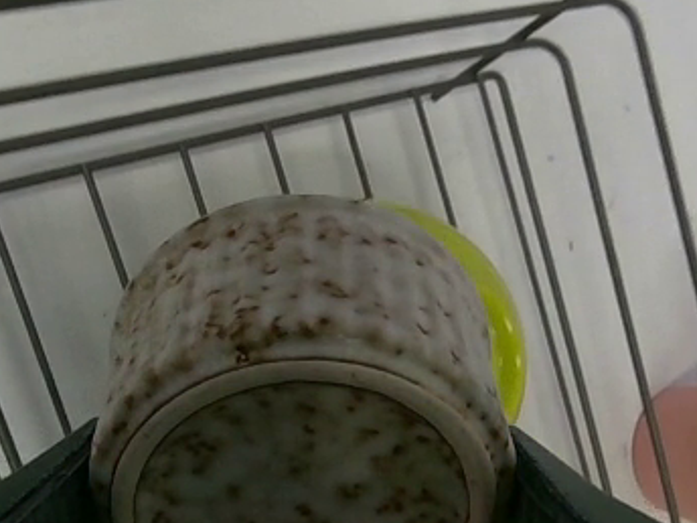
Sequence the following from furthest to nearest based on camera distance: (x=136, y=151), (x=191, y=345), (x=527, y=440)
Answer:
(x=136, y=151), (x=527, y=440), (x=191, y=345)

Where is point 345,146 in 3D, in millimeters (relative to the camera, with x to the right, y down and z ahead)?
(-1, -42, 301)

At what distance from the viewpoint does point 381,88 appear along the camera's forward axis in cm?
31.1

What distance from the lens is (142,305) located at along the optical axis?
0.393ft

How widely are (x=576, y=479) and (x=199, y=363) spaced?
0.055 m

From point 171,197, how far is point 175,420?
172 millimetres

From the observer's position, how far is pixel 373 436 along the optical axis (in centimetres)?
10.5

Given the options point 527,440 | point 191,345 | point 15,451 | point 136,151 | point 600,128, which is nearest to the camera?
point 191,345

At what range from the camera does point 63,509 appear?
0.104m

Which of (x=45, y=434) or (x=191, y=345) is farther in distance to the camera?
(x=45, y=434)

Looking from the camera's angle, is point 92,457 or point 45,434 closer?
point 92,457

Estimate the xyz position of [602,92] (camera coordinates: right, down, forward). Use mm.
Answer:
(115, -76, 368)

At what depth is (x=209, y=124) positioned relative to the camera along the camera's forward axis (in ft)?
0.901

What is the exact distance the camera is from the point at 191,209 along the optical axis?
26.9 centimetres

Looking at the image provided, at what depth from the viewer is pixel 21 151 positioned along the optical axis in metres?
0.244

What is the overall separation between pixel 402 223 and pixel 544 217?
9.08 inches

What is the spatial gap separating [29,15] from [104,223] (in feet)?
0.218

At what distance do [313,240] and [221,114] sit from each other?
0.172 metres

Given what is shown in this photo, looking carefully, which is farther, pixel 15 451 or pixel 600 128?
pixel 600 128

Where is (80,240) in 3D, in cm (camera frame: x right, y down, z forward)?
(-8.4, -0.6, 24.9)

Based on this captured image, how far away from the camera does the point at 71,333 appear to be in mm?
245

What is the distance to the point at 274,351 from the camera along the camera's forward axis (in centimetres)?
10.0

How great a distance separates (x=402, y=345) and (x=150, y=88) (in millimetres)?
189
